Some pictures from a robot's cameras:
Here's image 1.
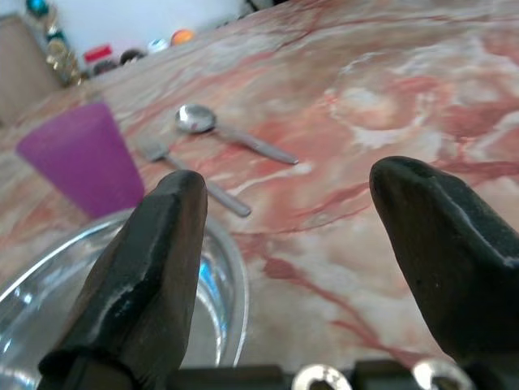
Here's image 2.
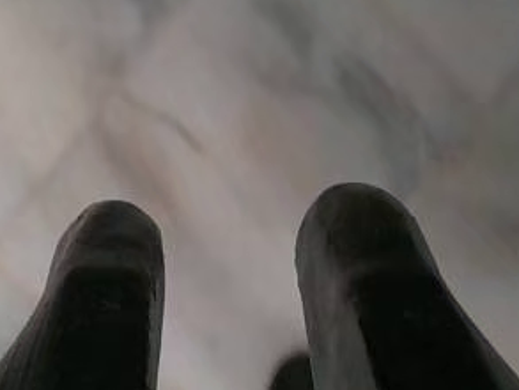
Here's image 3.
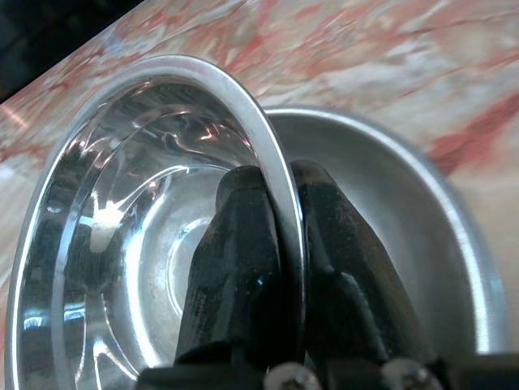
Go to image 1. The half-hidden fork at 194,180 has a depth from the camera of 9.0 cm.
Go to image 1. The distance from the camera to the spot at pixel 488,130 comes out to 22.0 cm.
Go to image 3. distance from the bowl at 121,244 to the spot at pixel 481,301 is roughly 14.3 cm
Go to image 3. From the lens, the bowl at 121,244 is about 15.5 cm away.
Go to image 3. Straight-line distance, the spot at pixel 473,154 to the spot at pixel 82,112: 15.9 cm.
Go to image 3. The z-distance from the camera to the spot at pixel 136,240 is 15.4 cm.
